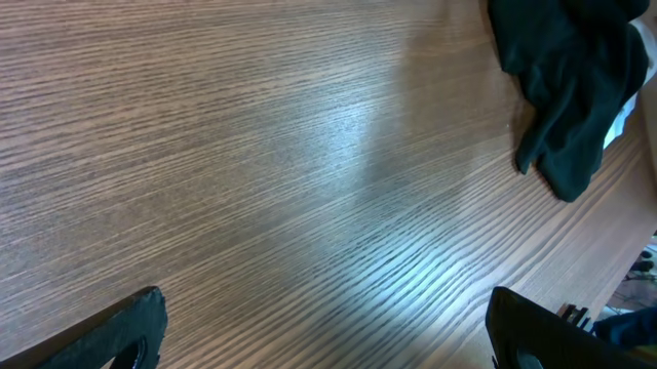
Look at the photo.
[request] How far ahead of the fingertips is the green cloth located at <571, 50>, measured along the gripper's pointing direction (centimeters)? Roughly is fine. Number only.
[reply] 34
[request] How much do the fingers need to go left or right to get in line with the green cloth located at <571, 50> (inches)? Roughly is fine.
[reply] right: 11
